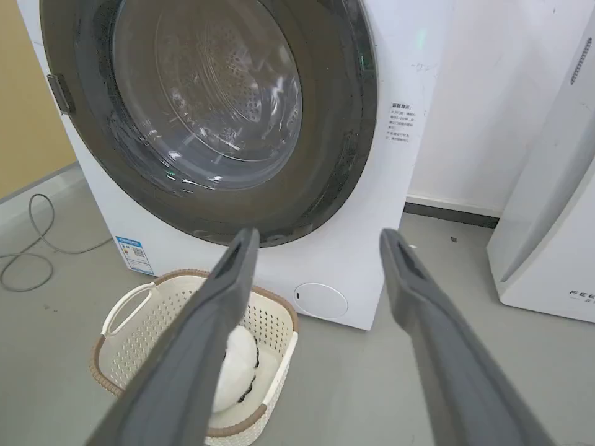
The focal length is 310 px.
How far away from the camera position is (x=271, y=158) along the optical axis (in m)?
0.494

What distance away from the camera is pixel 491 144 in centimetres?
82.1

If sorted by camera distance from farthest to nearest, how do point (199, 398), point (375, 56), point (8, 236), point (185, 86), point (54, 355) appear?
point (8, 236)
point (54, 355)
point (185, 86)
point (375, 56)
point (199, 398)

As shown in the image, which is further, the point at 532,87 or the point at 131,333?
the point at 532,87

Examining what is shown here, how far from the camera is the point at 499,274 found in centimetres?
74.1

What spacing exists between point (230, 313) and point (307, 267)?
49.9 cm

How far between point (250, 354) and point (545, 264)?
61.8cm

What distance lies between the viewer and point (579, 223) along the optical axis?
522 mm

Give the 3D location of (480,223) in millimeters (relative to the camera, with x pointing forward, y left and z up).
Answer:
(969, -600, -3)

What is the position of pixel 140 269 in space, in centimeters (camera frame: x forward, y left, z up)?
(76.9, 38.7, -11.4)

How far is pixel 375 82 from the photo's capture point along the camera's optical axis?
1.041 feet

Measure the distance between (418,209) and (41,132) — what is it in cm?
129.3

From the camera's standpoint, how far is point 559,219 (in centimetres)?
54.3

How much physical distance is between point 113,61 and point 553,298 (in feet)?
3.172

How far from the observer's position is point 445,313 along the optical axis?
77 millimetres

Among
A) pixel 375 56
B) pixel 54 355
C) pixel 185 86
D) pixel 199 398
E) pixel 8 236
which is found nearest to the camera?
pixel 199 398

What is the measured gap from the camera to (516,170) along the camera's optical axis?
83.6cm

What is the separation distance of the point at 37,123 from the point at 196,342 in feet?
4.318

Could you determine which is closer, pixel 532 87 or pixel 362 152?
pixel 362 152

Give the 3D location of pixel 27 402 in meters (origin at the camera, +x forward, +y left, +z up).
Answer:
(0.564, 0.500, -0.332)

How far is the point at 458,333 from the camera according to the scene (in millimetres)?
71

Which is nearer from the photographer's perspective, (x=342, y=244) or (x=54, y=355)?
(x=342, y=244)

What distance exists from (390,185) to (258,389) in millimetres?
438
